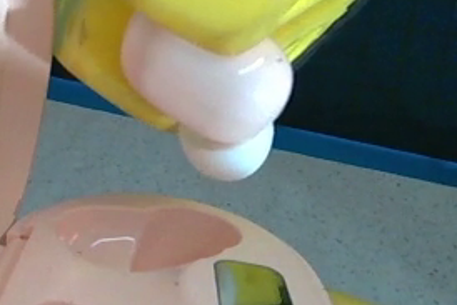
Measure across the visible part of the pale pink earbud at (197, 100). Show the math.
Real size: about 1.7 cm
Edge pixels: (136, 89), (278, 115)
Size in the image = sqrt((278 - 136)^2 + (115 - 89)^2) = 144 px
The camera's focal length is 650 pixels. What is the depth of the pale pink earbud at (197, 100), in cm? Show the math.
Depth = focal length * real size / size in the image = 650 * 1.7 / 144 = 7.7 cm
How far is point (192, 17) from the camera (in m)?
0.07
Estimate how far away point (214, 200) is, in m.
0.58
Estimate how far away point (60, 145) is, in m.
0.65
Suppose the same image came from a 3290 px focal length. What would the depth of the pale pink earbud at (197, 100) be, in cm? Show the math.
Depth = focal length * real size / size in the image = 3290 * 1.7 / 144 = 38.8 cm
